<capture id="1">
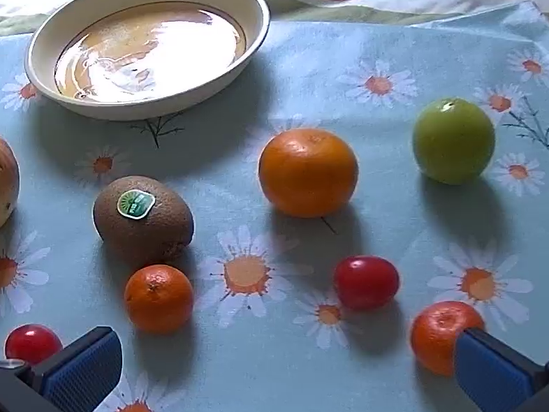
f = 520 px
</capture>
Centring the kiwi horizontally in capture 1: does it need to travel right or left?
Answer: Right
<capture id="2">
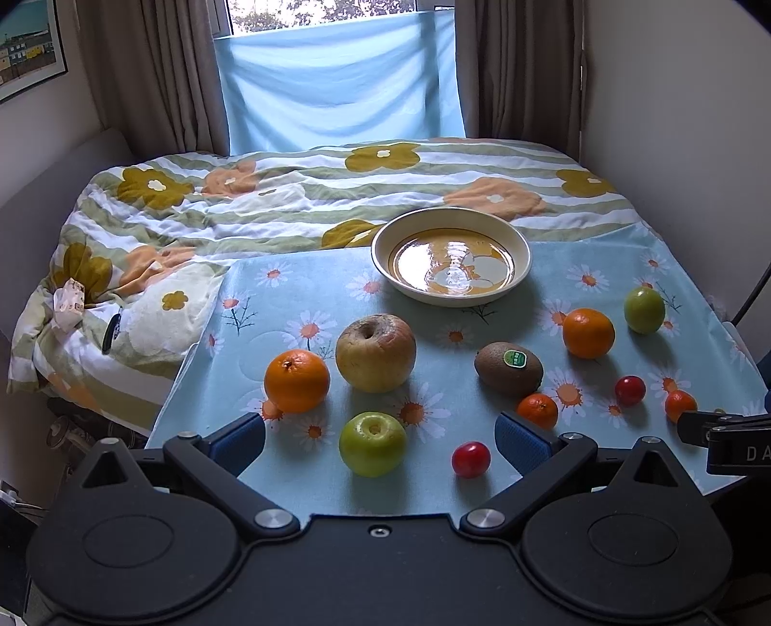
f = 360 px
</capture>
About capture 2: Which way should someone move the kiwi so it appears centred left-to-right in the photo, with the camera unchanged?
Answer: Left
